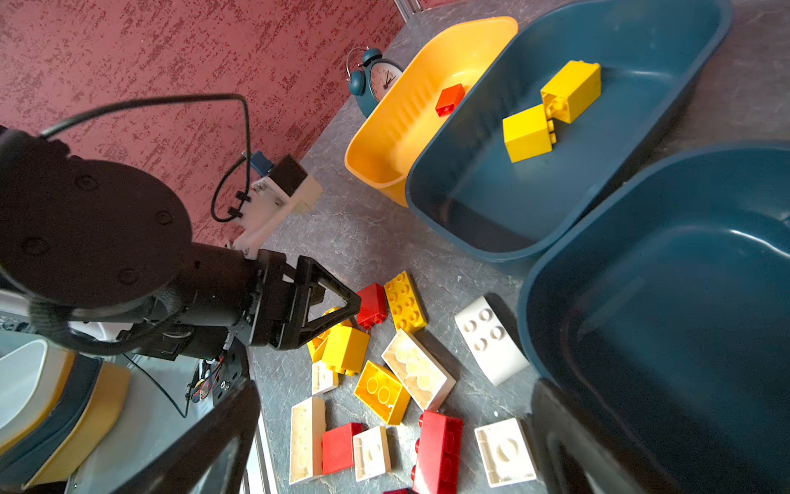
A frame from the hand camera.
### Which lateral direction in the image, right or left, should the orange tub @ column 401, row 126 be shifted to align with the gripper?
Left.

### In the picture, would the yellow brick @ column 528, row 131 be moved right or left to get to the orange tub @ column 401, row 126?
Left.

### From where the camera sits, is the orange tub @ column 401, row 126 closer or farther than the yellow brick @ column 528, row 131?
Farther.

